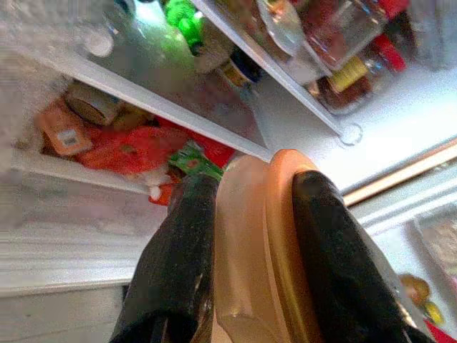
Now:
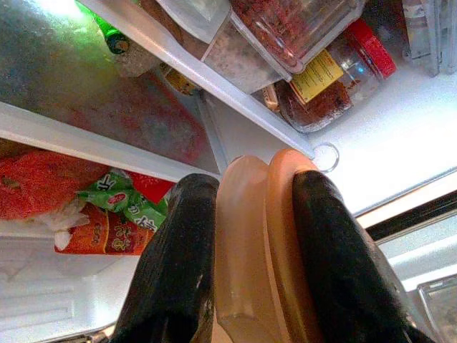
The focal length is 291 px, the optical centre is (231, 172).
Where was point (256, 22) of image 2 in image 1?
[311, 38]
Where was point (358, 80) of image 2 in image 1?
[378, 75]
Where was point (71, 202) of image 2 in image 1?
[163, 164]
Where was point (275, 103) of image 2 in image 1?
[317, 92]
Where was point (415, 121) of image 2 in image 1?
[422, 105]
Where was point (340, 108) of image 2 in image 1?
[364, 96]
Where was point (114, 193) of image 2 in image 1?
[190, 160]
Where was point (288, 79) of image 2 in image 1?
[329, 75]
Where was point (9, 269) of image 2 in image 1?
[102, 221]
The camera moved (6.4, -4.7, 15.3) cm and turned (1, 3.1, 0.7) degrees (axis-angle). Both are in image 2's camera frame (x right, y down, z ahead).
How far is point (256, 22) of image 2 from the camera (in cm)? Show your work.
In image 1: (311, 38)
Lens distortion: small
With the camera's turn undone = (311, 38) rotated by (-1, -3.1, -0.7) degrees = (292, 45)
Disparity in x = 292 - 256 = 36 px
Pixels from centre = 292 - 231 = 61 px
Depth = (focal length · move right - pixels from centre · move ahead) / disparity = (291 · 6.4 - 61 · 15.3) / 36 = (1862.4 - 933.3) / 36 = 929.1 / 36 = 25.8 cm
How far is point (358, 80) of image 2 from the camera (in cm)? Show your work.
In image 1: (378, 75)
Lens distortion: small
With the camera's turn undone = (378, 75) rotated by (-1, -3.1, -0.7) degrees = (357, 81)
Disparity in x = 357 - 358 = -1 px, too small to triangulate
Depth ≈ 36.7 cm
